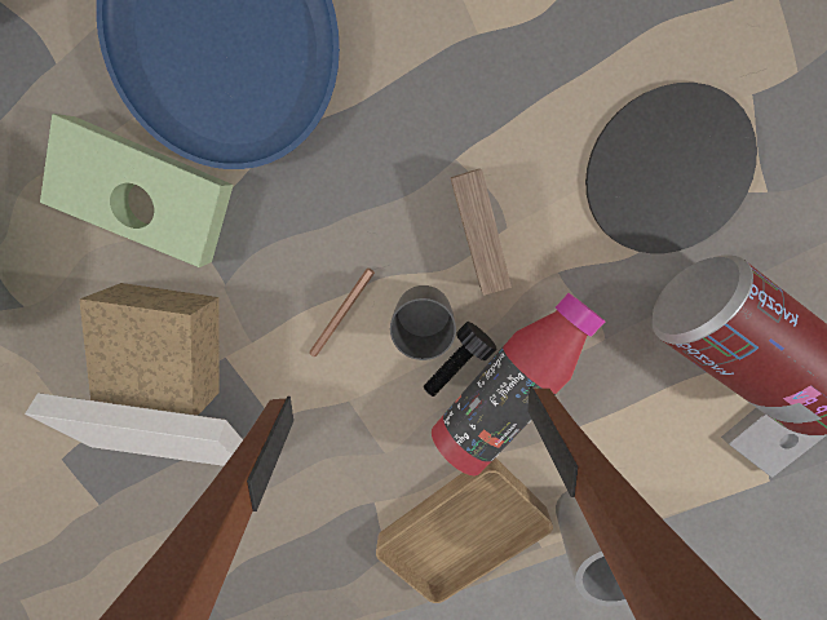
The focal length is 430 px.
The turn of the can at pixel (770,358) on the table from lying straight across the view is 34 deg.
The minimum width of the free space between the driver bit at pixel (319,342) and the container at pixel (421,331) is 1 inch.
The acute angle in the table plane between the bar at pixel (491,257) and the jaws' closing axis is 75 deg.
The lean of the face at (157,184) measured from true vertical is 90 deg.
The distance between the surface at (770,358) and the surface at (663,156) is 5 inches.
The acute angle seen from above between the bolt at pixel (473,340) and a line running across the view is 51 deg.
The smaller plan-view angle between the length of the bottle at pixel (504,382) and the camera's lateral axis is 54 deg.
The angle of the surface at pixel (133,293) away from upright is 0 deg.
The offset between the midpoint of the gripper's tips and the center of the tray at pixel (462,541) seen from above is 9 inches.
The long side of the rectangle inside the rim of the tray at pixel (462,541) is 5 inches.
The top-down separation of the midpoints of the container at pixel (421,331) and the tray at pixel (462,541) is 8 inches.
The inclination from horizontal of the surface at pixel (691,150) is 0 deg.
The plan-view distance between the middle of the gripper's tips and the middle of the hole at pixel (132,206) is 8 inches.
